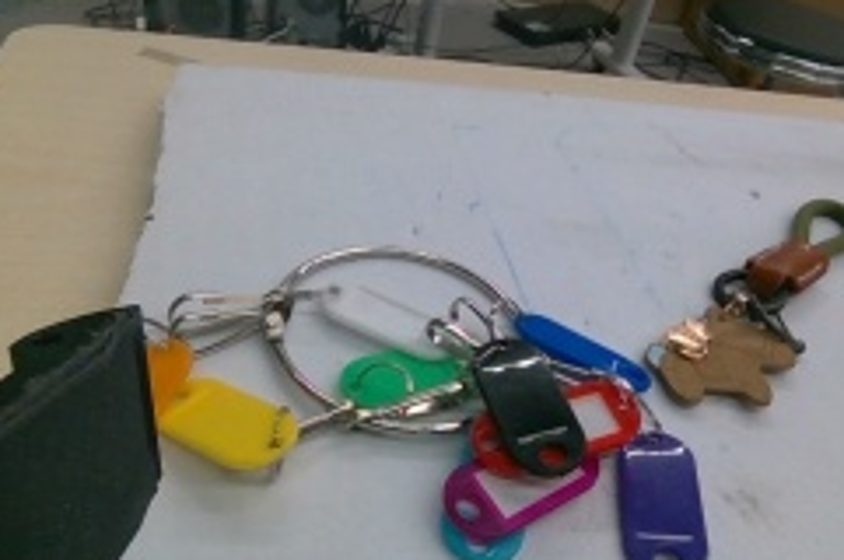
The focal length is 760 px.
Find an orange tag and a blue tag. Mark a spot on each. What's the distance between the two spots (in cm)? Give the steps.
Orange tag: at (169, 355), depth ≈ 20.7 cm
Blue tag: at (667, 540), depth ≈ 19.7 cm
Gap in the image plane ≈ 14.1 cm
Depth gap = 20.7 − 19.7 = 1.0 cm
Straight-line distance = √(gap in the image plane² + depth gap²) = √(14.1² + 1.0²) = 14.1 cm
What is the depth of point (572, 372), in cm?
23.5
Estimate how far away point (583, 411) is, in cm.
20.9
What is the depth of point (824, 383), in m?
0.267
